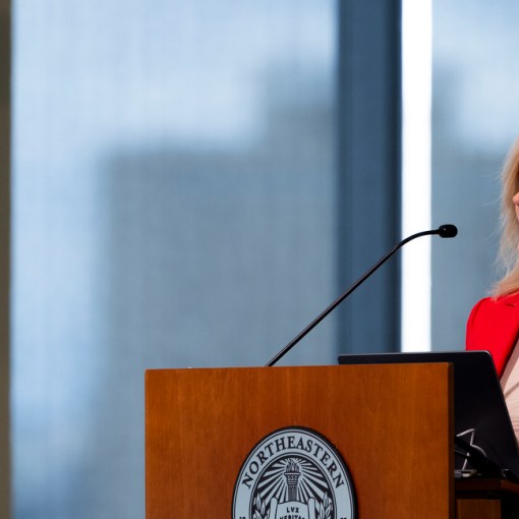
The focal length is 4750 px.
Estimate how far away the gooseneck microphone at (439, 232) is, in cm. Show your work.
Edges: (265, 365), (457, 228)
Actual size parallel to the image plane ~ 39.3 cm
Size in the image = sqrt((457 - 265)**2 + (365 - 228)**2) = 236 px
Depth = focal length * actual size / size in the image = 4750 * 39.3 / 236 = 791.0 cm
